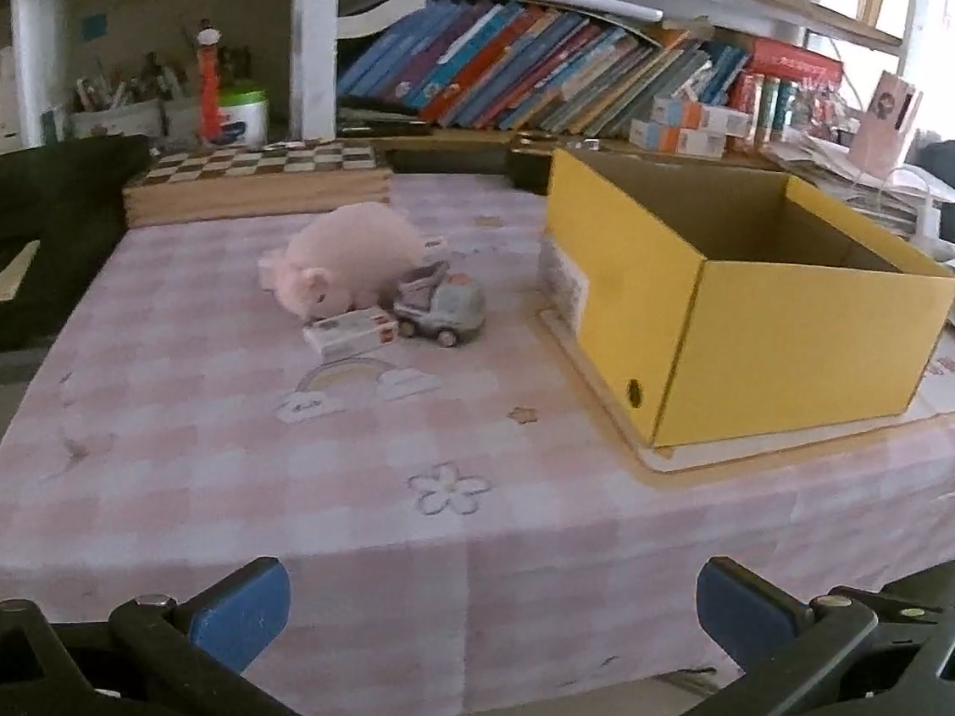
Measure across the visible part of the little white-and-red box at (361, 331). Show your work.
Real span ≈ 5.9 cm
Opposite edges: (311, 347), (395, 321)
Span in pixels = √((395 - 311)² + (347 - 321)²) = 88 px
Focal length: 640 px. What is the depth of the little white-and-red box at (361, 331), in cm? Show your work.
Distance = focal length · real span / span in pixels = 640 · 5.9 / 88 = 42.9 cm
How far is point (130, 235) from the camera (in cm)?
55.0
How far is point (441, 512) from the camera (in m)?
0.30
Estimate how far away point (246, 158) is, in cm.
62.0
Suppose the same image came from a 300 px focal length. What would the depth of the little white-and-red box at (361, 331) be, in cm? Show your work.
Distance = focal length · real span / span in pixels = 300 · 5.9 / 88 = 20.1 cm
